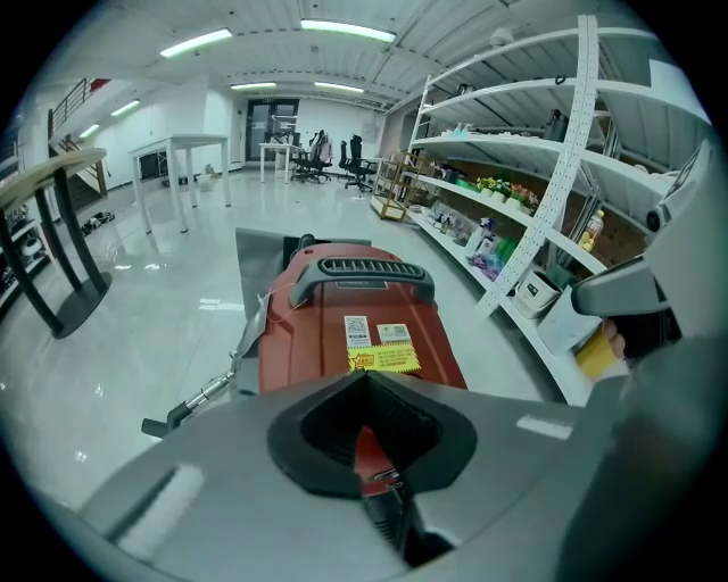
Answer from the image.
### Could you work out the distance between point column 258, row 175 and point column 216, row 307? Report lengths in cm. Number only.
472.1

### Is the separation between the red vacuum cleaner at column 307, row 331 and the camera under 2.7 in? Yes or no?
no

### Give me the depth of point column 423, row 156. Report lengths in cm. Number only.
236.0

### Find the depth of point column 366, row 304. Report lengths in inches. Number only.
6.5

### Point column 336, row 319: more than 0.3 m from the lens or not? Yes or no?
no

